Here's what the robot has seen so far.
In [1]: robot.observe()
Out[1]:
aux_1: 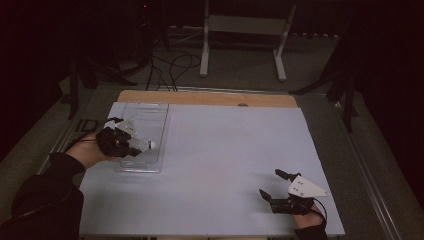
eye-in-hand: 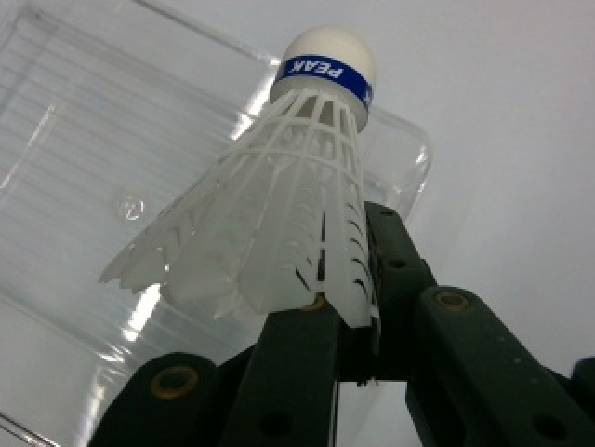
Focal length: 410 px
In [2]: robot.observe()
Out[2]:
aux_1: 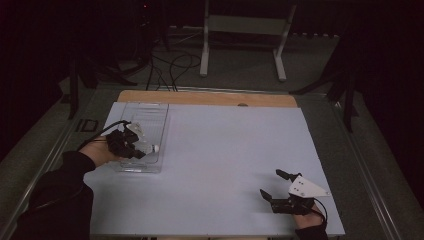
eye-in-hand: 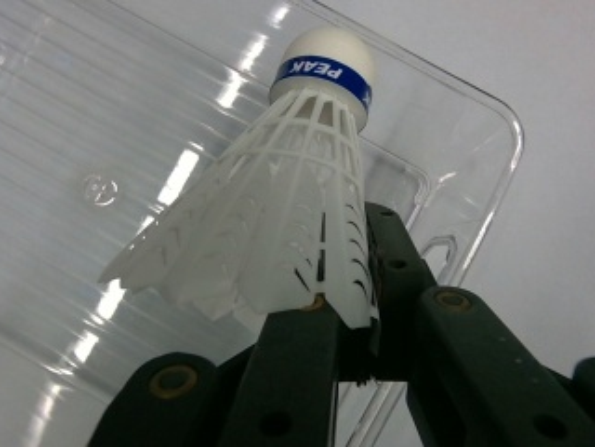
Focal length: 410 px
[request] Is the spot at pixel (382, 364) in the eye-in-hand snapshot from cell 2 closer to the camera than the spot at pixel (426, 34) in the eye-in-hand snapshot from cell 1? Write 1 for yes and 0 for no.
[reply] 1
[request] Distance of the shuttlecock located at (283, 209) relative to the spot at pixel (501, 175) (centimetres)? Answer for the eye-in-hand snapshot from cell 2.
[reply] 13.6
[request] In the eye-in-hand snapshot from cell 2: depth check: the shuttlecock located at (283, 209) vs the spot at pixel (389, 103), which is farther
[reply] spot at pixel (389, 103)
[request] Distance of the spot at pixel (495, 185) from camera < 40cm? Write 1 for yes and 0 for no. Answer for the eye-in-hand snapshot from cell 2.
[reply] 1
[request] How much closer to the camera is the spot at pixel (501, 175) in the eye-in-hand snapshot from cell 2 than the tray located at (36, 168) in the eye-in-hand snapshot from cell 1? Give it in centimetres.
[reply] 5.4
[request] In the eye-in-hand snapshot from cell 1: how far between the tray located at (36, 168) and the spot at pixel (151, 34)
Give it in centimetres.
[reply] 10.0
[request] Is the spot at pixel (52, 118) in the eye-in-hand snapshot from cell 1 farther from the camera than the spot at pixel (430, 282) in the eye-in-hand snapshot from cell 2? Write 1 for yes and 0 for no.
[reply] 1
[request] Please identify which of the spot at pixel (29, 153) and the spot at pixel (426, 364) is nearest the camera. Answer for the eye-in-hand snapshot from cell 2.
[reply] spot at pixel (426, 364)
